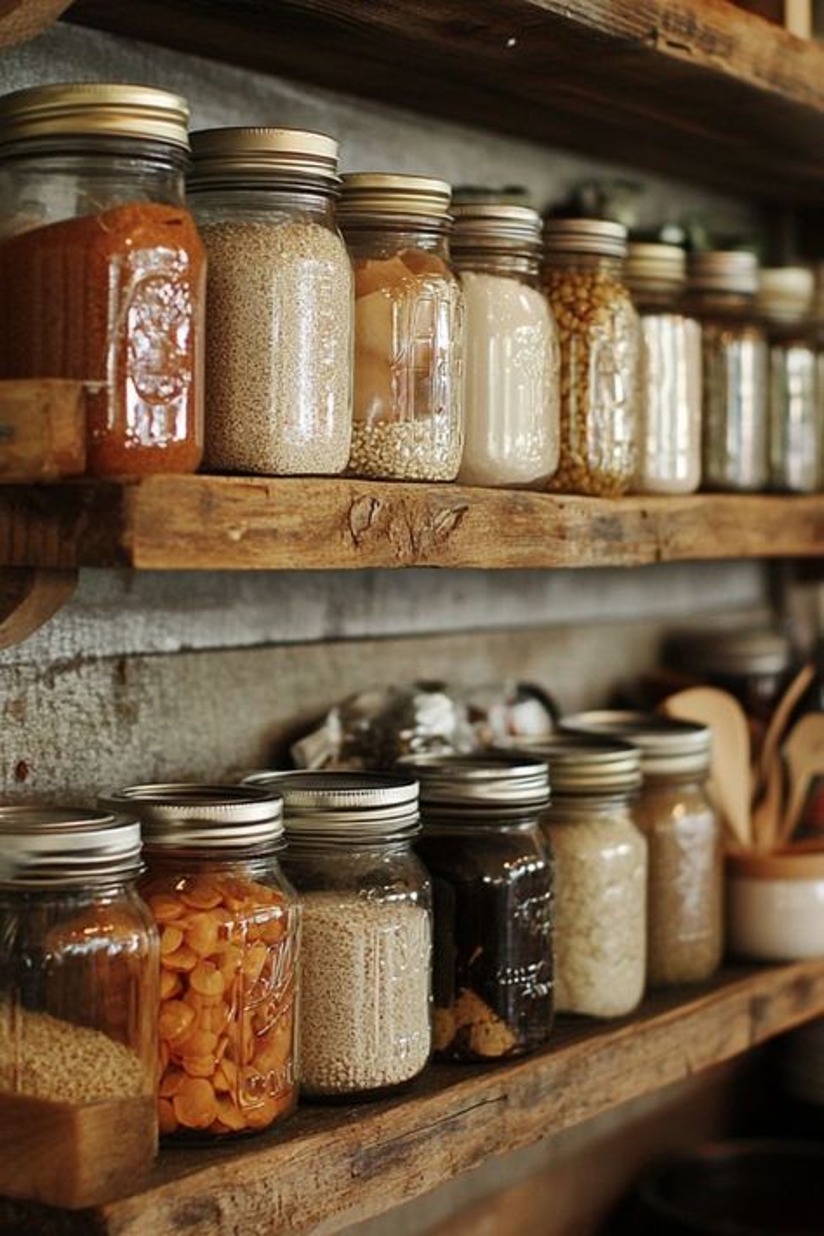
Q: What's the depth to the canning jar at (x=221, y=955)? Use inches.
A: Somewhere near 51.8 inches.
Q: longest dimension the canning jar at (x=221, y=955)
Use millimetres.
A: It comes to about 163 millimetres.
